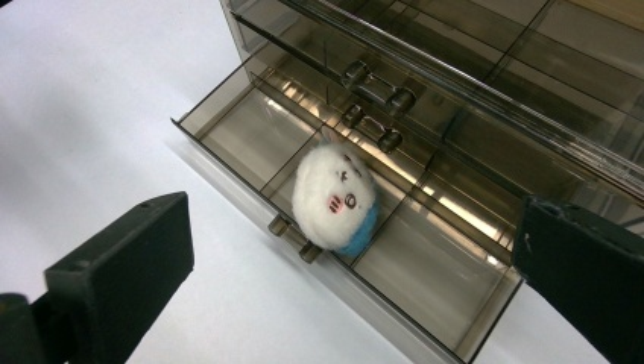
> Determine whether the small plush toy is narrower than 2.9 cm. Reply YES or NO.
NO
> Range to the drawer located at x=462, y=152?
15.0 cm
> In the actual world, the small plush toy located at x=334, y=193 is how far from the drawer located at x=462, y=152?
6.3 cm
